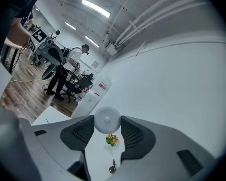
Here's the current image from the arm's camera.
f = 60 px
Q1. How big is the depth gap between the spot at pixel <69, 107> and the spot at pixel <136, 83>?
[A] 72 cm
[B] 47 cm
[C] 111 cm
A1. [A]

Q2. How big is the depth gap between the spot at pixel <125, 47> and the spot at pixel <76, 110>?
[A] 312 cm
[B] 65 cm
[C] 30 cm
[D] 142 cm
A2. [D]

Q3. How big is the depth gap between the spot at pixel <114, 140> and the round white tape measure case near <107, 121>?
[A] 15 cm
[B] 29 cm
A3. [B]

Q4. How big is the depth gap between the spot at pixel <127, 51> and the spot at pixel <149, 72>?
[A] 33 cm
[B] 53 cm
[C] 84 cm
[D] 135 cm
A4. [D]

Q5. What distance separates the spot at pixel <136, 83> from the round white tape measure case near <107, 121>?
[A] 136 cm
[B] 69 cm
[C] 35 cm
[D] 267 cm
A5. [B]

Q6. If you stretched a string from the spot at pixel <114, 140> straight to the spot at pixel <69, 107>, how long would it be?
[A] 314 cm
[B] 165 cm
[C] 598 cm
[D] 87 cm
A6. [B]

